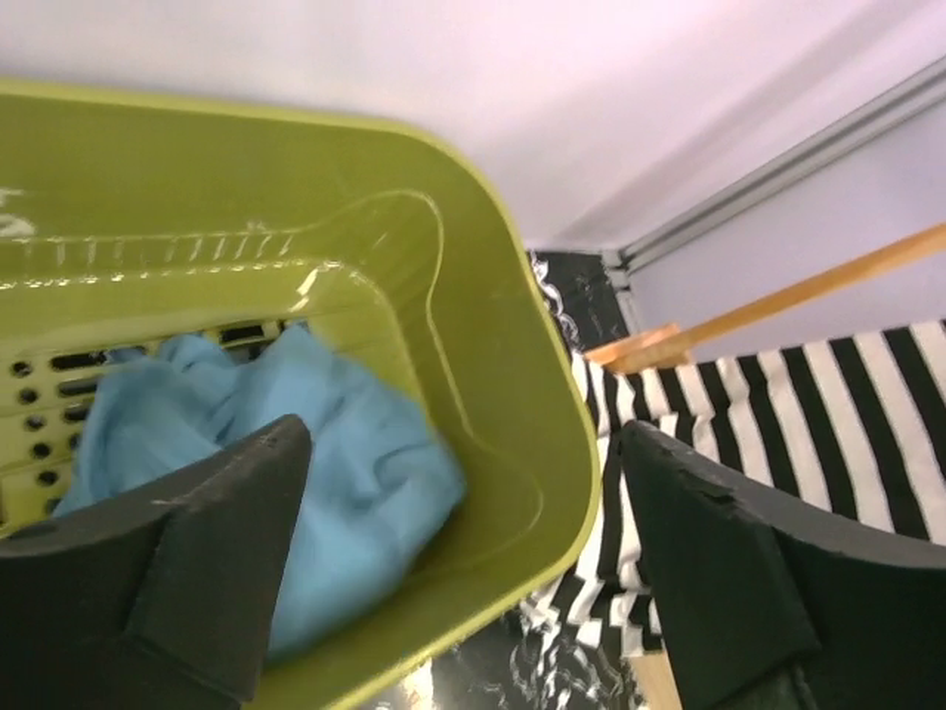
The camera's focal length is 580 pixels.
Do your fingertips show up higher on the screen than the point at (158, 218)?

No.

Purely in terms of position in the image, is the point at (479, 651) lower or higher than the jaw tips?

Lower.

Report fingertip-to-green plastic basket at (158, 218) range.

0.284 m.

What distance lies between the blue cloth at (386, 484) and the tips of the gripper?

0.225 m.

